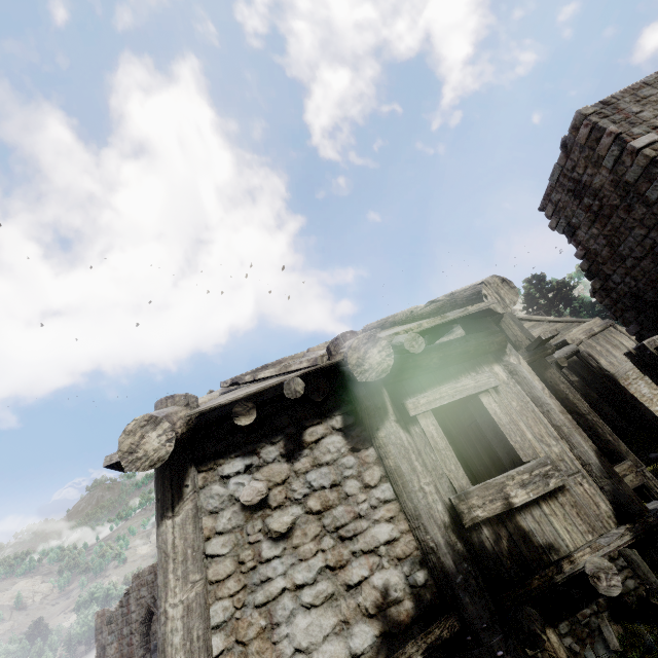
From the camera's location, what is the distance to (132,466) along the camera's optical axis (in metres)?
3.28

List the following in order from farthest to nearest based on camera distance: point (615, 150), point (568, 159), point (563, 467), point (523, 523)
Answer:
point (568, 159) → point (615, 150) → point (563, 467) → point (523, 523)

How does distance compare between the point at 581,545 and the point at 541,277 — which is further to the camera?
the point at 541,277

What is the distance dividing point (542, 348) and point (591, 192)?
7.97 meters

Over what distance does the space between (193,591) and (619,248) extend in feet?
50.4

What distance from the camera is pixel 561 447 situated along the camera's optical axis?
4.09m

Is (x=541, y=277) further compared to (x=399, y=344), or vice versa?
(x=541, y=277)

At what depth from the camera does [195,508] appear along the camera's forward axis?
3.62m

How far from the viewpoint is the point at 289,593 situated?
127 inches

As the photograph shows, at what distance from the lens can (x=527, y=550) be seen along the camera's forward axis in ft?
11.5

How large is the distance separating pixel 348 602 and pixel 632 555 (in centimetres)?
800

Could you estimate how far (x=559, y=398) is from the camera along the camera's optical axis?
718 cm

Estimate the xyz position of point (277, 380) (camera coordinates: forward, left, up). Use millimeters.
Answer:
(3924, 619, -619)

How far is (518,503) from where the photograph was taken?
3.67 metres

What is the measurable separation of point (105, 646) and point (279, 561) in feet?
107

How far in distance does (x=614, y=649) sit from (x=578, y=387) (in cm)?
1401

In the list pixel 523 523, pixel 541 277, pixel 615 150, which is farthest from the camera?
pixel 541 277

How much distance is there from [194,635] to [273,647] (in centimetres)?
72

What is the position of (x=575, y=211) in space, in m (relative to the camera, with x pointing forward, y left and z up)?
(12.70, -9.51, 4.55)

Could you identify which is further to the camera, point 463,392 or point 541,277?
point 541,277

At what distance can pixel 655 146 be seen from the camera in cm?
950

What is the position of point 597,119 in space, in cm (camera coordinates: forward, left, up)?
(1045, -854, 664)

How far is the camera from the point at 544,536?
11.7 ft
